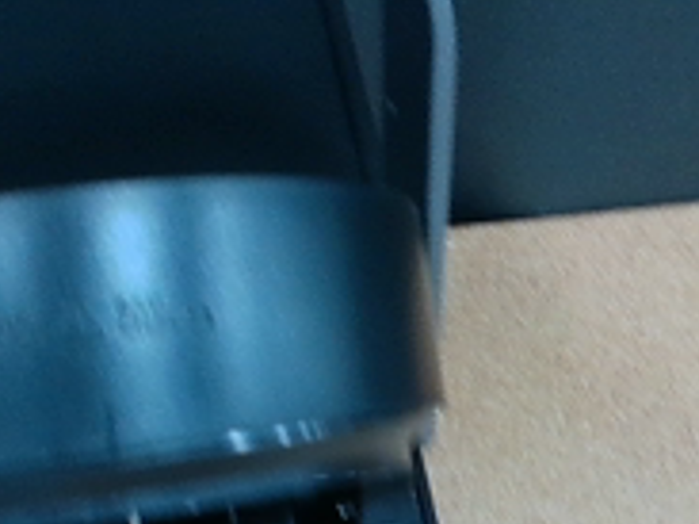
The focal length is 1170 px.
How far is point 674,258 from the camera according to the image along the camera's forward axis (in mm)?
630

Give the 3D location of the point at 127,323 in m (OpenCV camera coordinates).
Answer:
(-0.027, 0.008, 0.145)

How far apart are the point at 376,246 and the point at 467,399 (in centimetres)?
41.7

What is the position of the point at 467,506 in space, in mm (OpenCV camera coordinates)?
(55, 114, 541)

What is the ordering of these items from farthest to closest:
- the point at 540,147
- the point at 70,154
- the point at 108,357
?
the point at 540,147
the point at 70,154
the point at 108,357

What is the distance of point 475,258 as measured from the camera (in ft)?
2.05

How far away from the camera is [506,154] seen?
1.971 ft

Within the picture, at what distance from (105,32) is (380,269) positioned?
139 mm

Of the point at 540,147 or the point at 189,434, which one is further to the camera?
the point at 540,147

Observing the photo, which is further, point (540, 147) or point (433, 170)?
point (540, 147)

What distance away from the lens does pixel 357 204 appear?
16.5 cm

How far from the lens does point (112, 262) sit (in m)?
0.14

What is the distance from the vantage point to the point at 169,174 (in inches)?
10.05

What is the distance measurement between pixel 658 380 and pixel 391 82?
411 mm

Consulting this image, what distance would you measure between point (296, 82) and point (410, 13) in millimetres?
82

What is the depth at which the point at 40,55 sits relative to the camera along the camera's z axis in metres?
0.27

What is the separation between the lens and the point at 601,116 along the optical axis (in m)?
0.57

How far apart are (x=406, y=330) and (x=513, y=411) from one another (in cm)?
41.2

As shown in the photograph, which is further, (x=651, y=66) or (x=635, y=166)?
(x=635, y=166)

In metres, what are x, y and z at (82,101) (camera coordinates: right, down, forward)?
(-0.060, -0.036, 0.266)

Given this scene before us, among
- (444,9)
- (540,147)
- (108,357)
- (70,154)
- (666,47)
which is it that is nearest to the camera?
(108,357)

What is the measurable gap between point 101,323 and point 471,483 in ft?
1.39

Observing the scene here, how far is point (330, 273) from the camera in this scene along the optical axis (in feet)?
0.52
